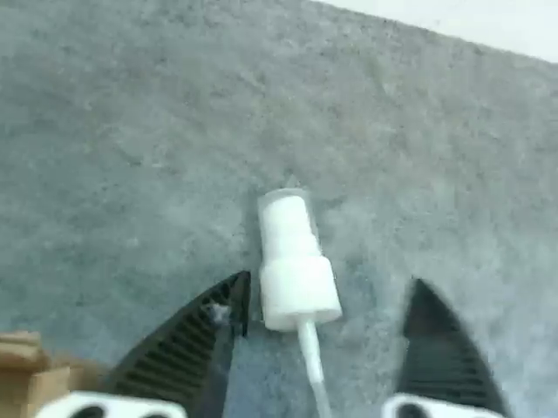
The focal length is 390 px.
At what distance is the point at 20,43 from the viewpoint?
0.491 feet

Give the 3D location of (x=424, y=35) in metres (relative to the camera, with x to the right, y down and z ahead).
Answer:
(0.065, -0.084, 0.189)

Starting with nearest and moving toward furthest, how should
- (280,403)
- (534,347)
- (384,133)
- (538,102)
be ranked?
(280,403) → (534,347) → (384,133) → (538,102)

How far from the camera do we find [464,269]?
143mm

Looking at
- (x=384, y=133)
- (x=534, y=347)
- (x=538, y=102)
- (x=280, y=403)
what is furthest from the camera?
(x=538, y=102)

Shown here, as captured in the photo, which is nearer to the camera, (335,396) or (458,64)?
(335,396)

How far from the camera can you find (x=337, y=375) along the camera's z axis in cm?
12.1

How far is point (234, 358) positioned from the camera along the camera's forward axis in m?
0.12

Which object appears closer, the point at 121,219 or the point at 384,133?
the point at 121,219

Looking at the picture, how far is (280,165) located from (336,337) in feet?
0.21

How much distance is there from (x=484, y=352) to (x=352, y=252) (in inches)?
2.13

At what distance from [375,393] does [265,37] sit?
146 mm

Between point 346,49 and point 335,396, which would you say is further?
point 346,49

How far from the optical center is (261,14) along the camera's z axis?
0.18 metres

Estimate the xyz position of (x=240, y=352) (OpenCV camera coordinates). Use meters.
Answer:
(-0.015, 0.043, 0.119)

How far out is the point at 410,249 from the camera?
0.14 m

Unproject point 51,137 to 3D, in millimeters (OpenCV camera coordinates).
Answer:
(-82, -25, 137)

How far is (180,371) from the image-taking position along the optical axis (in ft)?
0.27

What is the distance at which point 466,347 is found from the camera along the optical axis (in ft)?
0.30

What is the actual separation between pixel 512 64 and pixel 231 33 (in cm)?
13.6

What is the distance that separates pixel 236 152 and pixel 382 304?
0.246 feet

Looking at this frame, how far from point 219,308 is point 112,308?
0.04 meters

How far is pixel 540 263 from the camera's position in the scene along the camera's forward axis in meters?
0.15
